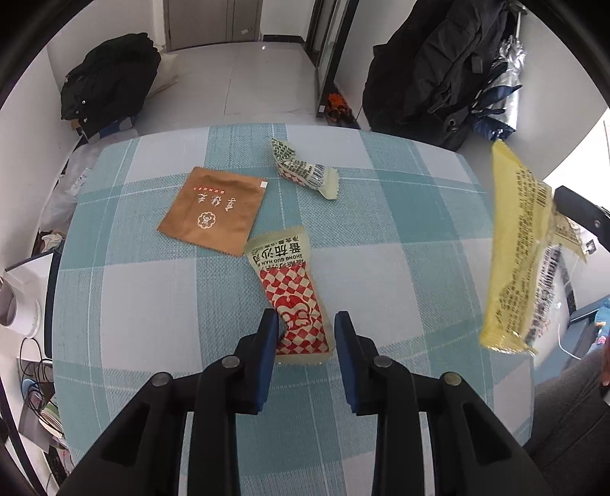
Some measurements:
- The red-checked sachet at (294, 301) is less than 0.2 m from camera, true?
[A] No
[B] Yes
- [B] Yes
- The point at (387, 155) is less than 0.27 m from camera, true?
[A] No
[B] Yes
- [B] Yes
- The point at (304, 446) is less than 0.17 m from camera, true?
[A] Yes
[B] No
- [A] Yes
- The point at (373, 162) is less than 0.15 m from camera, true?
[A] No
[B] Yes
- [A] No
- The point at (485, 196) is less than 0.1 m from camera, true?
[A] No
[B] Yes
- [A] No
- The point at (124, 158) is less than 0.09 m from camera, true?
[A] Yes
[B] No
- [B] No
